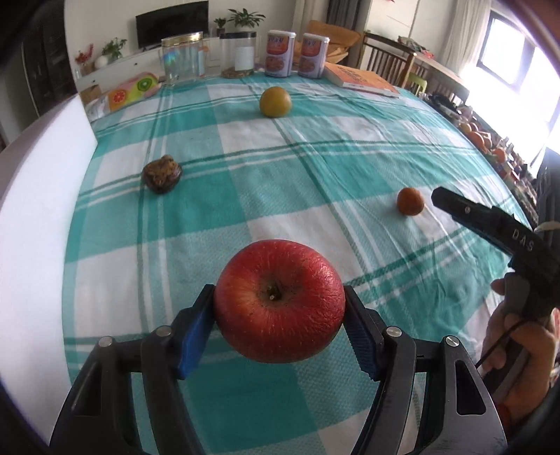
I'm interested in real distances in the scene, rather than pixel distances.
The distance separating point x=124, y=200 and point x=384, y=196 is roughly 28.4 centimetres.
When point x=314, y=86 and point x=243, y=148 are compared by distance to the camera, the closer is point x=243, y=148.
From the viewpoint of this photo, point x=384, y=196 is 22.0 centimetres away.
